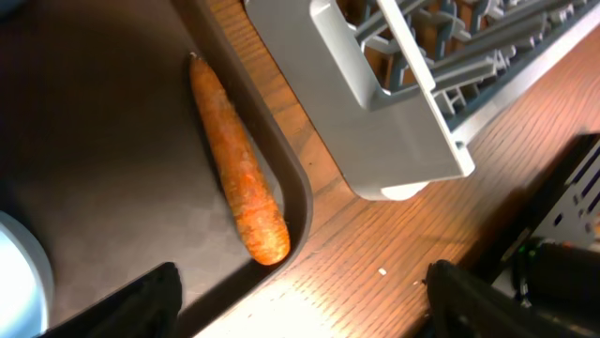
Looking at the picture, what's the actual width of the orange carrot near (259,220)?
It's about 2.1cm across.
